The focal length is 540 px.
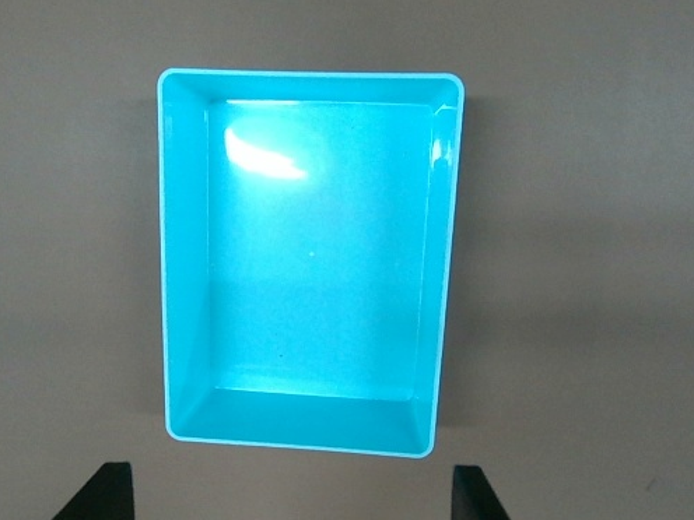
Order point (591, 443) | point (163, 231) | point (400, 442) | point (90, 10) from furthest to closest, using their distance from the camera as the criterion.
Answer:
point (591, 443), point (90, 10), point (400, 442), point (163, 231)

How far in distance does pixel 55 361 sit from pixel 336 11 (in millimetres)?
467

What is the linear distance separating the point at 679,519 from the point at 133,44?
0.749m

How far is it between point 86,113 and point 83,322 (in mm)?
217

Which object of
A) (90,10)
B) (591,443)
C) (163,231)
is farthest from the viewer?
(591,443)

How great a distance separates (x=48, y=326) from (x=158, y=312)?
12.7 centimetres

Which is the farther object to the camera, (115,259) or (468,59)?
(115,259)

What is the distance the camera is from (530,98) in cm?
51.9

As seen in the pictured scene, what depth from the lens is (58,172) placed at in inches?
21.47

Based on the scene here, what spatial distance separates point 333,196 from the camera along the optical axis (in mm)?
540

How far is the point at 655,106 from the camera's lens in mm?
516

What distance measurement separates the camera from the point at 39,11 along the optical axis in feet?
1.710

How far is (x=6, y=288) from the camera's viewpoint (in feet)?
1.860

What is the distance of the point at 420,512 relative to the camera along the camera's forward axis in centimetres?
59.1

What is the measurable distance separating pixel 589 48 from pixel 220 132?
1.156ft

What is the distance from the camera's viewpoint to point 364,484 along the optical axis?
588mm

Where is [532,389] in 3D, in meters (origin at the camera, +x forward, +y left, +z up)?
(0.563, -0.192, -0.135)

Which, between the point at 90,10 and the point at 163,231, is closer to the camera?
the point at 163,231

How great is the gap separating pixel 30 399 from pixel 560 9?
2.212 ft

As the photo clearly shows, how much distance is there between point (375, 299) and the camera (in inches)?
21.85

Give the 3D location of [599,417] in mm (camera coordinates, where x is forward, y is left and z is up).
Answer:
(565, -264, -165)

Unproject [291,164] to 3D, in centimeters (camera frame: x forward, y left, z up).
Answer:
(53.7, 5.5, 9.3)
